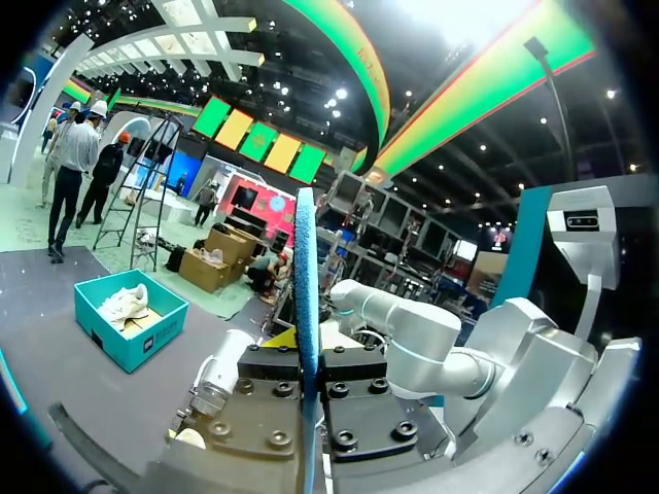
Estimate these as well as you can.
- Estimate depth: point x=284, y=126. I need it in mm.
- I'd say 6499 mm.
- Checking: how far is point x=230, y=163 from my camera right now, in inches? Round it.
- It's roughly 253 in from the lens.
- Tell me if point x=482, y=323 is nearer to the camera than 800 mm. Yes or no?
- yes
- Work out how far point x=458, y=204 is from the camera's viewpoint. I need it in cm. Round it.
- 652 cm or so.
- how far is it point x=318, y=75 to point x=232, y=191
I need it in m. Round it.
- That's roughly 4.12 m.
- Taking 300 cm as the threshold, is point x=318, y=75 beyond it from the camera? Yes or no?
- yes
